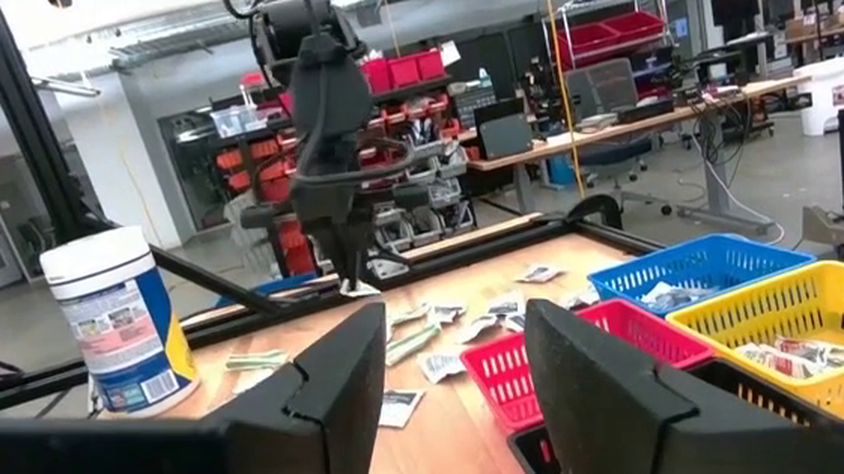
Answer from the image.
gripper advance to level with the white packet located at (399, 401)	0.277 metres.
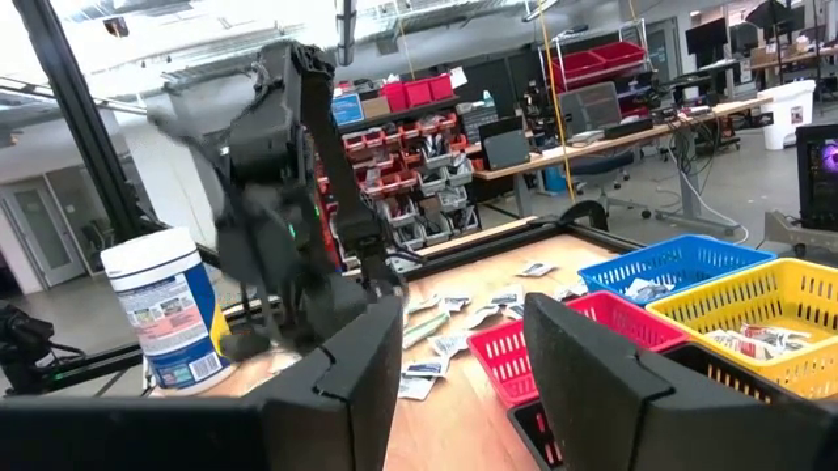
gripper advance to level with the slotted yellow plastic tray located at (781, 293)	0.252 metres.
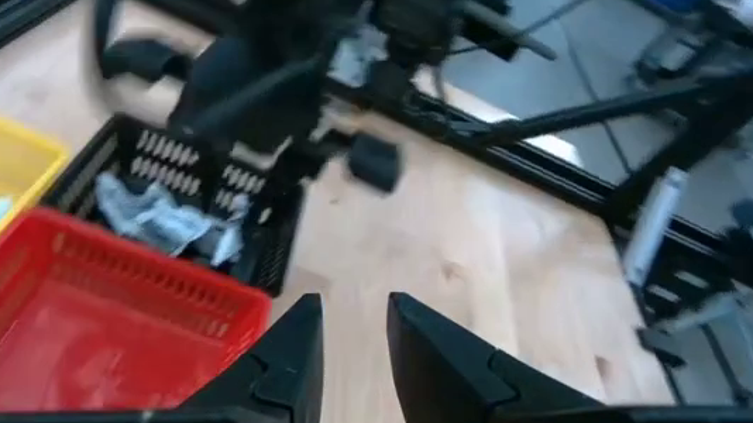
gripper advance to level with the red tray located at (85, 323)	0.148 metres.
